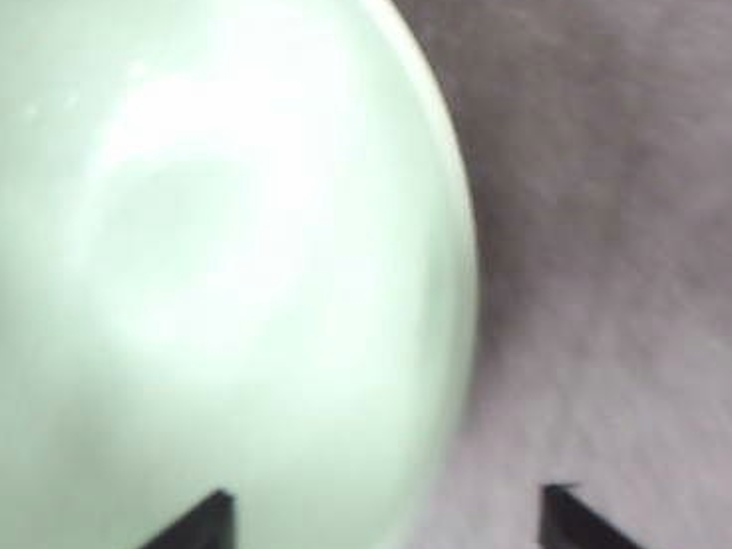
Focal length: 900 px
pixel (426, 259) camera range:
0.163 metres
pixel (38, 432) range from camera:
0.204 metres
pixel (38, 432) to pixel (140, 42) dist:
0.089 metres
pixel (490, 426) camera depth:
0.175 metres
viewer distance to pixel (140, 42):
0.194 metres
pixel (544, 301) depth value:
0.173 metres
